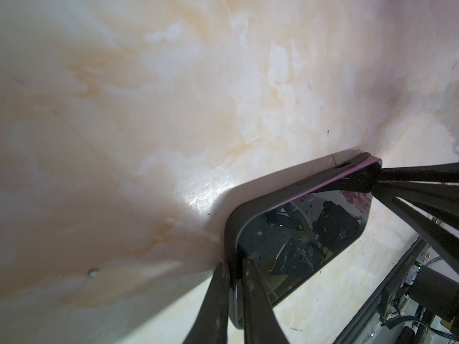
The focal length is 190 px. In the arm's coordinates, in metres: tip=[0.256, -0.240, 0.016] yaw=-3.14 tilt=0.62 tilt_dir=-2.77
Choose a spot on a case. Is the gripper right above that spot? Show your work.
Case: pixel (231, 226)
Where the gripper would land: (222, 263)
Gap right in the image ≈ 0.002 m
Gap up in the image ≈ 0.022 m
Image right, in the arm's axes = (cos(yaw), sin(yaw)) = (cos(-3.14), sin(-3.14)) = (-1.000, -0.002)
Image up, in the arm's axes = (-sin(yaw), cos(yaw)) = (0.002, -1.000)
Move = gap right × image right + gap up × image up = 0.002 × (-1.000, -0.002) + 0.022 × (0.002, -1.000) = (-0.002, -0.022) m
Goal = tip + move = (0.256, -0.240) + (-0.002, -0.022) = (0.254, -0.262) m
Distance to move = √((-0.002)² + (-0.022)²) = 0.022 m
Lined up (within 0.02 m)? 0.022 ≥ 0.02, so no
